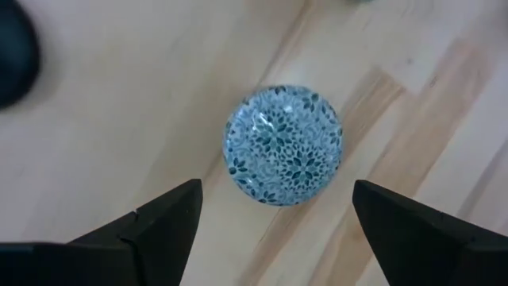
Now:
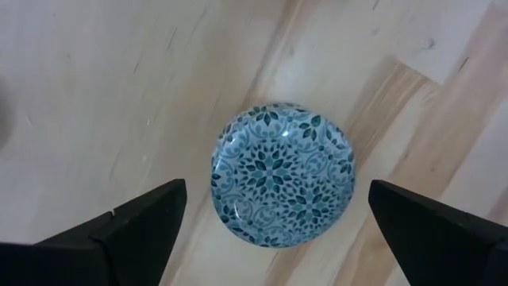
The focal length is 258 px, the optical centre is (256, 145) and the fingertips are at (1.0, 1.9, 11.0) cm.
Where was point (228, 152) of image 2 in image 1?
[244, 112]
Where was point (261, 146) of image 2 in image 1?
[270, 111]
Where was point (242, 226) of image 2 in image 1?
[246, 179]
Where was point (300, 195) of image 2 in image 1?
[297, 157]
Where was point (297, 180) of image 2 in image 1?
[295, 144]
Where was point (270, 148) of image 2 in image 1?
[277, 113]
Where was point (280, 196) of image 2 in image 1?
[281, 156]
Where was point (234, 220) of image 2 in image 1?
[241, 172]
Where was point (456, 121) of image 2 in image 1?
[427, 129]
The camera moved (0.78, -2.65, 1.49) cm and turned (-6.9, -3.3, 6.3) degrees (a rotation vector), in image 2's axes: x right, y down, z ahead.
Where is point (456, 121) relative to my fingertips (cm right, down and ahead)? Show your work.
Match in image 1: (427, 129)
Lens distortion: small
Without the rotation = (427, 129) rotated by (6.9, 3.3, -6.3) degrees = (448, 75)
Shift in y = 75 - 121 = -46 px
Pixels from centre = 75 - 145 = -70 px
Depth = (focal length × move down - pixels from centre × move ahead) / shift = (258 × (-2.65) - (-70) × 1.49) / (-46) = (-683.7 - (-104.3)) / (-46) = -579.4 / (-46) = 12.6 cm
Right of the camera = (x - centre x) × depth / focal length = (456 - 256) × 12.6 / 258 = 9.8 cm
Down from the camera = (y - centre y) × depth / focal length = (121 - 145) × 12.6 / 258 = -1.2 cm
Offset = (right, down, depth) - fingertips = (9.8, -1.2, 12.6) - (1.0, 1.9, 11.0) = (8.8, -3.1, 1.6) cm
Is that point where the fingertips would close? no
